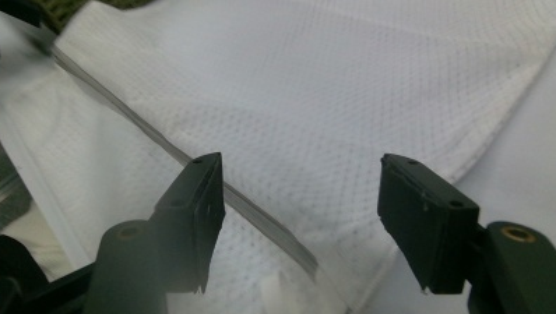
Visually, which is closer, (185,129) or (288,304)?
(288,304)

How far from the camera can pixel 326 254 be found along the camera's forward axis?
0.540 ft

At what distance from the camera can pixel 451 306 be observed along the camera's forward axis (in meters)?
0.138

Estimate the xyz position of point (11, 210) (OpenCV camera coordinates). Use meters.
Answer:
(-1.048, 0.209, 1.170)

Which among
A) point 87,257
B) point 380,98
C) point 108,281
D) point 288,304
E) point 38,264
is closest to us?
point 108,281

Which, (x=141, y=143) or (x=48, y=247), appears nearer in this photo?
(x=141, y=143)

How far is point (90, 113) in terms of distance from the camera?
276 mm

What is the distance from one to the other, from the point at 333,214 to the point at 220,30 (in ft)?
0.779

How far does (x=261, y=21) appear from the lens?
0.312 meters

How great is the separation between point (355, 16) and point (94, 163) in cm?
26.5

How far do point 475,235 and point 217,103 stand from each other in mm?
212

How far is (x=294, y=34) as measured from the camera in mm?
289

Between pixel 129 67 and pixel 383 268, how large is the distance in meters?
0.291

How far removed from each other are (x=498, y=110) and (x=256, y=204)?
172 mm

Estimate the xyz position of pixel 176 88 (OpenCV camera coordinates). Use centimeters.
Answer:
(-9.1, -6.2, 27.1)

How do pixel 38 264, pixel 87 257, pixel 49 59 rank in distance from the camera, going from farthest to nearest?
pixel 49 59 → pixel 38 264 → pixel 87 257

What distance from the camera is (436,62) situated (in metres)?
0.232

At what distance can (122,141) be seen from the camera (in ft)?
0.801

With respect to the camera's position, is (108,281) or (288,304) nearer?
(108,281)

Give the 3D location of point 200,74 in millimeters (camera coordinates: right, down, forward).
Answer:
(-71, -76, 278)

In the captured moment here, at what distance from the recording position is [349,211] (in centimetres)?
17.6

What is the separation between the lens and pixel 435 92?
0.214 meters

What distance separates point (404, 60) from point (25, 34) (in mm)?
471
